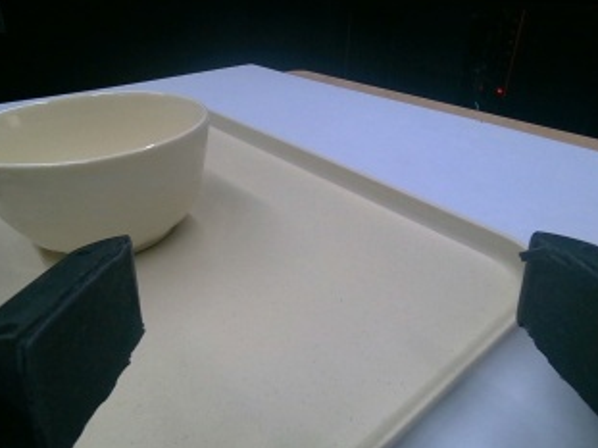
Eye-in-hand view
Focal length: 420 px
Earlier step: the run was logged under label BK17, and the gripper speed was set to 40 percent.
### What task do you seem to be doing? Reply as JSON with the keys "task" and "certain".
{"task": "reaching toward a bowl, perhaps to pick it up or place something in it", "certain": false}

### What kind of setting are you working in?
A pale tabletop against a dark background

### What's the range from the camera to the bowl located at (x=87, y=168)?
The camera's distance to the bowl located at (x=87, y=168) comes out to 16.9 cm.

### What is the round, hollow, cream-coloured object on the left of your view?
It is a bowl.

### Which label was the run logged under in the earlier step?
The run was logged under label BK17.

